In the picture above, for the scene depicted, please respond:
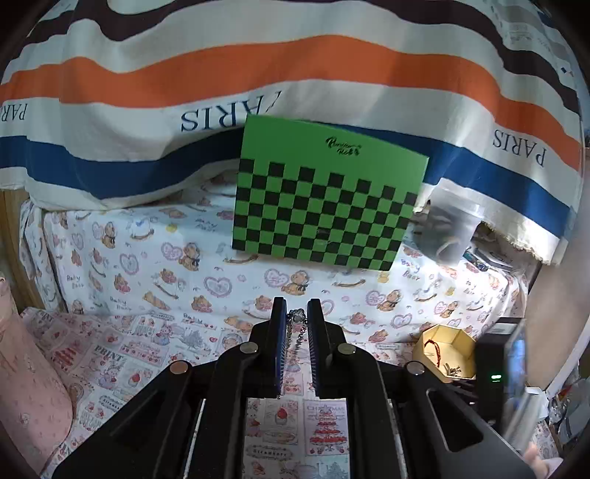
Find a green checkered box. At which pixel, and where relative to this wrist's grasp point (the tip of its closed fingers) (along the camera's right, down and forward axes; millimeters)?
(325,206), offset (29, -70, 73)

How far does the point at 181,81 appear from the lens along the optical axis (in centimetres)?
18.2

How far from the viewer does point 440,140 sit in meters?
0.229

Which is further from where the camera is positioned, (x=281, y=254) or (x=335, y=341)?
(x=281, y=254)

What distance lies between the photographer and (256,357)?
2.80 inches

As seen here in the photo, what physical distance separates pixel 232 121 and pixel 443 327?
437mm

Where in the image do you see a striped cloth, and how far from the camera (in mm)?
(258, 74), 199 mm

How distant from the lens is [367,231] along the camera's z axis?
216mm

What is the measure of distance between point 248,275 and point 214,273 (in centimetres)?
4.2

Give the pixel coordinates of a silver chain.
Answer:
[297,315]

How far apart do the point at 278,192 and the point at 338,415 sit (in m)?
0.247

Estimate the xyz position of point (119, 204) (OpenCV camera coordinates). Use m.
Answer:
(-0.247, -0.058, 0.248)

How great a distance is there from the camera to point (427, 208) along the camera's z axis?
0.311 meters

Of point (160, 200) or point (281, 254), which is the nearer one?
point (281, 254)

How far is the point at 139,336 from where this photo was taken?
242mm

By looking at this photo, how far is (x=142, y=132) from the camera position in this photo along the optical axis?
17.9 cm

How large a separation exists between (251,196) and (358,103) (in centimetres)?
21.6

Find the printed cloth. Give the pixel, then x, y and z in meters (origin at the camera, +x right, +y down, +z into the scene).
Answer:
[148,258], at (-0.185, 0.016, 0.247)

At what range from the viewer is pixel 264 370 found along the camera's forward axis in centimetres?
6.7

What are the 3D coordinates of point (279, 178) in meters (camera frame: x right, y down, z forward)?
(-0.012, -0.058, 0.191)
